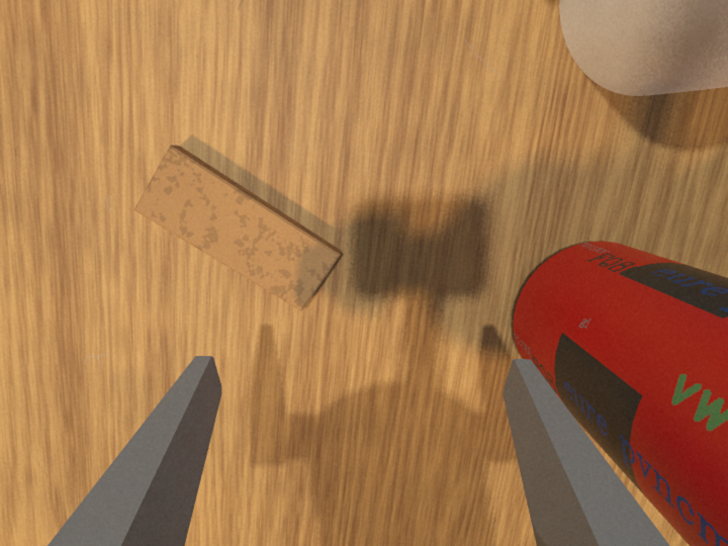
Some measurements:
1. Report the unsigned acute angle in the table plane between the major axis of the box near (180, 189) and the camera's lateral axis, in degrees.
Roughly 34°
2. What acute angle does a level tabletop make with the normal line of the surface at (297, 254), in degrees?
Roughly 90°
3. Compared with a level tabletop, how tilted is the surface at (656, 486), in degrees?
Roughly 90°
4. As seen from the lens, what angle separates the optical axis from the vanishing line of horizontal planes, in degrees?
Roughly 75°
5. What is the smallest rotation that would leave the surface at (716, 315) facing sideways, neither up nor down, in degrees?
Roughly 0°
